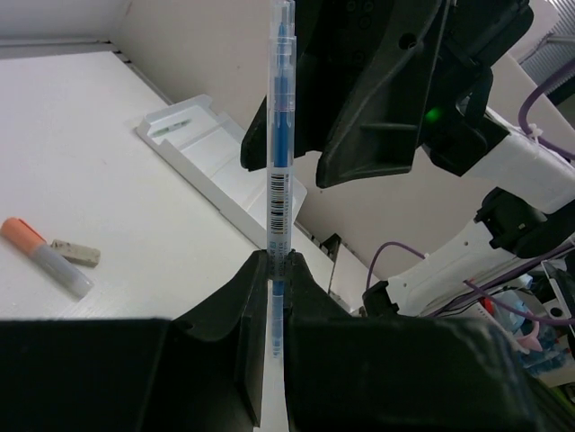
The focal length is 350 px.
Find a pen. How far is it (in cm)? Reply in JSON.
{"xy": [21, 234], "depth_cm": 38.9}
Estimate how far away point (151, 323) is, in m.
0.034
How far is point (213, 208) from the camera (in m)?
0.676
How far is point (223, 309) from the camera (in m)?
0.085
